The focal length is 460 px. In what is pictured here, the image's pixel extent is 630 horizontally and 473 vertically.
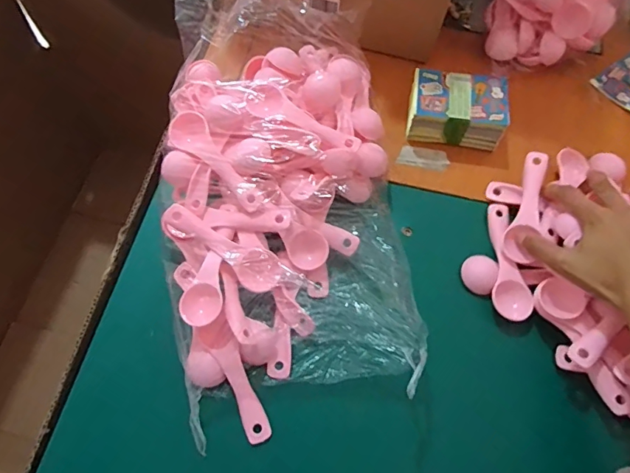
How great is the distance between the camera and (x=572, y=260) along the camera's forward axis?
1.233ft

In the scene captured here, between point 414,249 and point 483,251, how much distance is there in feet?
0.21

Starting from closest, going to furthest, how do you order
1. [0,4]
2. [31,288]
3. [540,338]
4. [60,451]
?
[60,451] < [540,338] < [0,4] < [31,288]

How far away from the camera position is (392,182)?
0.47m

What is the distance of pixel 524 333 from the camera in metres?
0.41

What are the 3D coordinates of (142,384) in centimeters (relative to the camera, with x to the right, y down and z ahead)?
(-14.9, 12.8, 39.3)

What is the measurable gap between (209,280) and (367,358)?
0.15 m

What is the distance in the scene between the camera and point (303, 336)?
0.40 meters

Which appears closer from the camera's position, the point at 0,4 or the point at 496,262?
the point at 496,262

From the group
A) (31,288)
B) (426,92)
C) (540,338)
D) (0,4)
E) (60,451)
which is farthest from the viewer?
(31,288)

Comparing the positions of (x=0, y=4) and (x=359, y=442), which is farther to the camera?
(x=0, y=4)

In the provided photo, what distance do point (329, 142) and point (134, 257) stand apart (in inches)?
8.34

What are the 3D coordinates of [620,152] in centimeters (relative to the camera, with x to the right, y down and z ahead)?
(32.0, -8.8, 48.7)

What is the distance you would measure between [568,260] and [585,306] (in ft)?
0.15

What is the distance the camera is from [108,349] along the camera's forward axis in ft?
1.31

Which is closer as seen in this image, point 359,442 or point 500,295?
point 359,442

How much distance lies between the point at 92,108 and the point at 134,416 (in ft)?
2.44

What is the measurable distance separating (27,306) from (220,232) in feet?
2.23

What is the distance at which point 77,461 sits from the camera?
1.198 ft

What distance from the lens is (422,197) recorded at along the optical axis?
0.47m

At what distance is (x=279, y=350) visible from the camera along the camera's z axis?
15.59 inches

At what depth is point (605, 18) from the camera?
1.575 feet

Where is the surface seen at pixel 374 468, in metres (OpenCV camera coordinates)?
(0.046, 0.180, 0.361)
